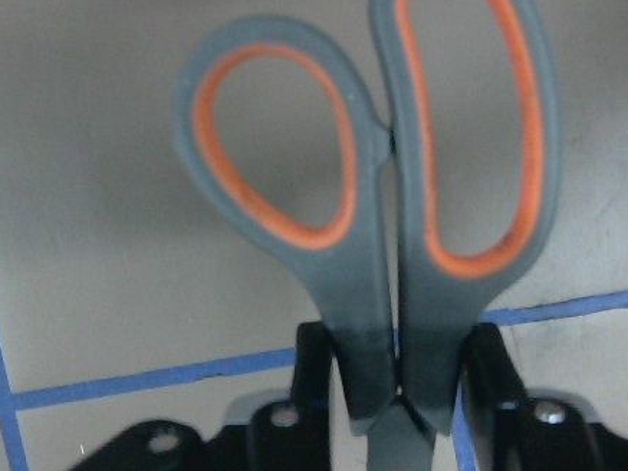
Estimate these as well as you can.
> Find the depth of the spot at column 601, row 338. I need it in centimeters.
That's 34.2 centimeters.
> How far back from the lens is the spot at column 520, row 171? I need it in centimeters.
The depth is 32.9 centimeters.
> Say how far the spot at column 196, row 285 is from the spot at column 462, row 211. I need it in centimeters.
13.8 centimeters
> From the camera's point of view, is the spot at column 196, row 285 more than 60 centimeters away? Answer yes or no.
no
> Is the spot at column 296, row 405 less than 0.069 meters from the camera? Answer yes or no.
no
